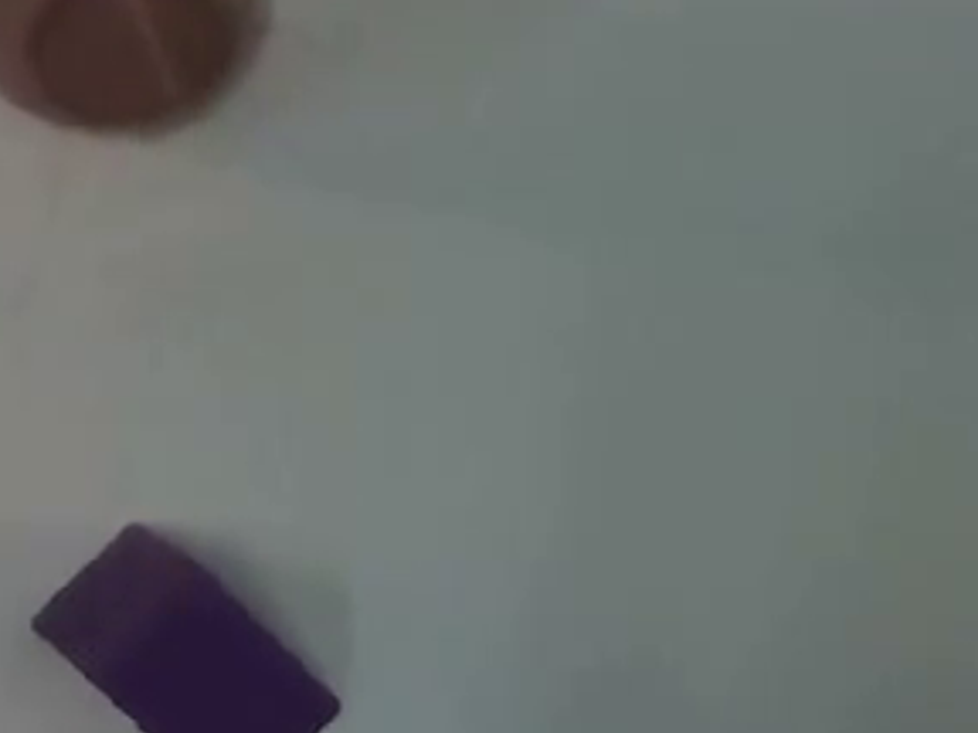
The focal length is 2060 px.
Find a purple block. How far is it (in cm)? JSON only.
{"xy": [151, 626], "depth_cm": 37.4}
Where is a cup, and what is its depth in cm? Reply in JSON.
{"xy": [66, 11], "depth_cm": 39.6}
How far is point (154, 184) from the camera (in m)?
0.445
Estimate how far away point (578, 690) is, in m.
0.404
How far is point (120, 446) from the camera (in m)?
0.424
